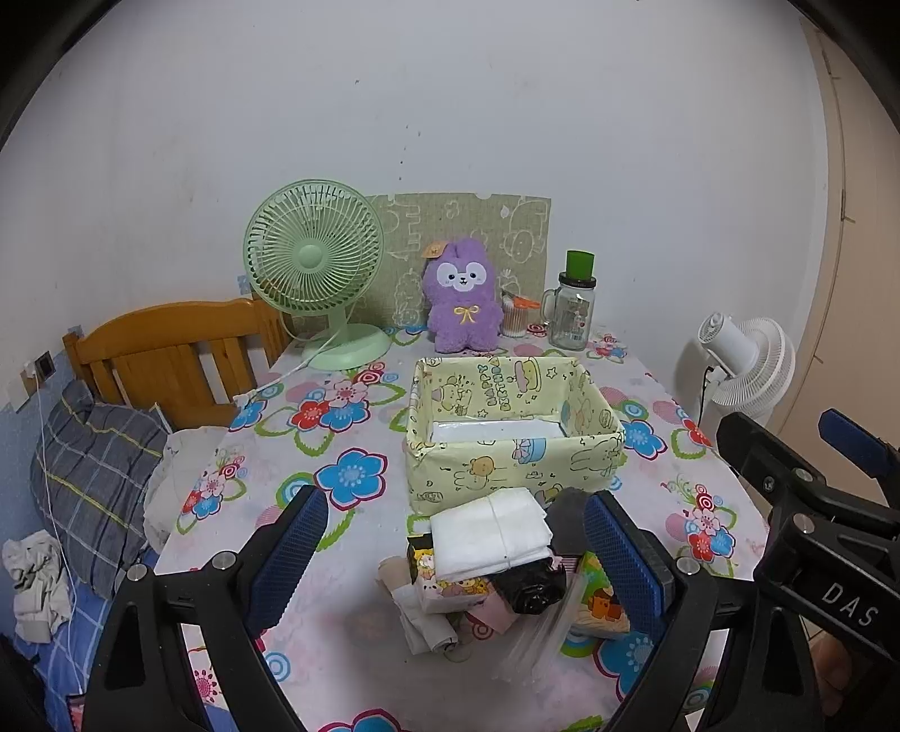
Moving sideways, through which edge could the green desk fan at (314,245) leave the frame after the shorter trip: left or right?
Left

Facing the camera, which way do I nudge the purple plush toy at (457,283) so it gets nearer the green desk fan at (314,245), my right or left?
Right

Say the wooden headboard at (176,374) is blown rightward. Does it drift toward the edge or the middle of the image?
The middle

